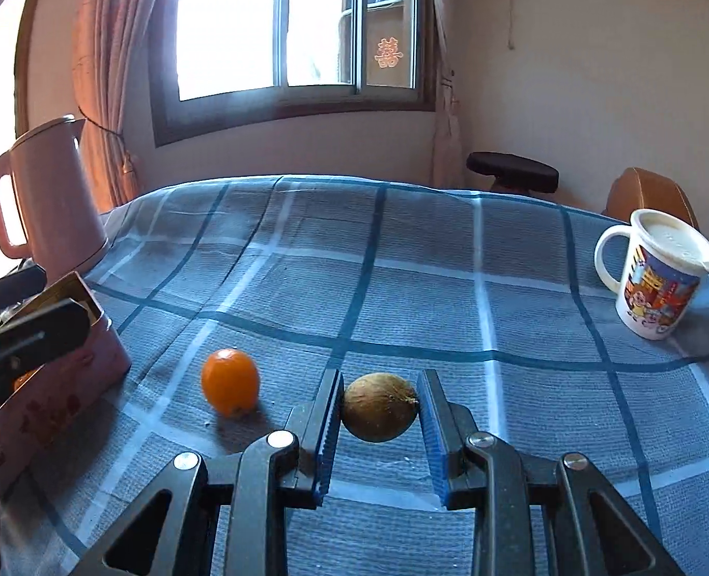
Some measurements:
Between the brown fruit at [380, 407] and the cloth at [426, 261], the one closer to the camera is the brown fruit.
Taking depth into account, the brown fruit at [380, 407] and the cloth at [426, 261] are 0.2 metres apart.
The estimated depth of the spot at pixel [497, 242] from the camera is 0.3 metres.
From the viewpoint of this photo, the spot at pixel [402, 69] is 1.8 metres away.
